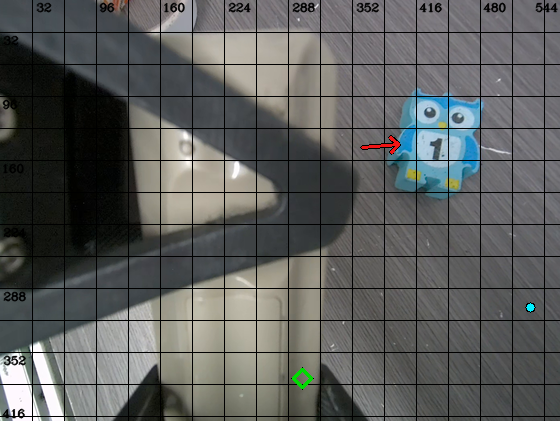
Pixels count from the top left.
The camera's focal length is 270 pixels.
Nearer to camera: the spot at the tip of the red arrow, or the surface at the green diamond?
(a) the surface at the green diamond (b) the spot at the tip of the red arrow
a
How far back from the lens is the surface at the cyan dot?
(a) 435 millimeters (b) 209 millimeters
b
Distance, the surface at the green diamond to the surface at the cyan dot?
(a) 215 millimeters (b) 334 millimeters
a
